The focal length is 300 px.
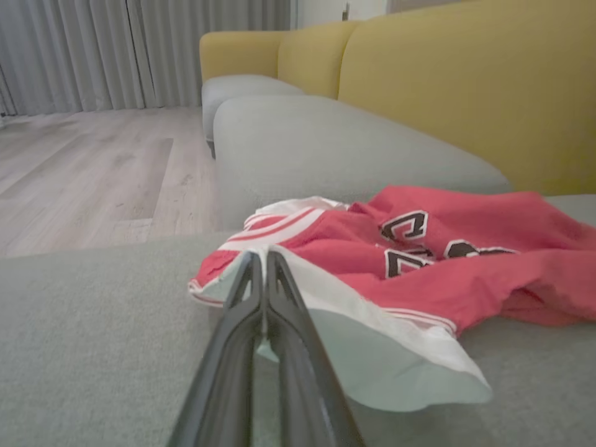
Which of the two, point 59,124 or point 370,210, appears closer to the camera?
point 370,210

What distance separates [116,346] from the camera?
0.184m

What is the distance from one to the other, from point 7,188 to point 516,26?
1925 mm

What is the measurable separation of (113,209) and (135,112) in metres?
2.173

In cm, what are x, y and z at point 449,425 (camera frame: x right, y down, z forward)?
(7.8, 10.4, 15.7)

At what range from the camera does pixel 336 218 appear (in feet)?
0.819

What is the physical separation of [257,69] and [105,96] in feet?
5.577

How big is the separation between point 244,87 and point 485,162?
4.583ft

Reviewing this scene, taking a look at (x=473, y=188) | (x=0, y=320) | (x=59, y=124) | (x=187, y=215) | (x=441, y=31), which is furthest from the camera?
(x=59, y=124)

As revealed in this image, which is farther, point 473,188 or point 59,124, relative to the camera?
point 59,124

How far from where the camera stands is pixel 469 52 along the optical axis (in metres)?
0.793

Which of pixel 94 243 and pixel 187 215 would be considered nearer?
pixel 94 243

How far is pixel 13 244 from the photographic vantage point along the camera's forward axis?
882mm

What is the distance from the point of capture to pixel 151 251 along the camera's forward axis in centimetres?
30.2

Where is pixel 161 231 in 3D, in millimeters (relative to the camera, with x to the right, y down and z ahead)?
(-474, 26, 1008)

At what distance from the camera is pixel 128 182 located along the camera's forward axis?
1367 mm

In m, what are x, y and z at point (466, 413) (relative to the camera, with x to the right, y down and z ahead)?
(0.089, 0.101, 0.162)

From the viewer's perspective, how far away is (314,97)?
4.505 ft

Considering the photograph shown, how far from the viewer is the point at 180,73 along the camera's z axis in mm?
3049

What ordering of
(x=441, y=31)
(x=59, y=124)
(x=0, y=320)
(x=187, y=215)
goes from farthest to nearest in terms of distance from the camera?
(x=59, y=124) > (x=187, y=215) > (x=441, y=31) > (x=0, y=320)

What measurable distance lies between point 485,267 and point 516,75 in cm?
66.8

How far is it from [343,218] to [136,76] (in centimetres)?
348.6

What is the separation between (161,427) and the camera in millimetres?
143
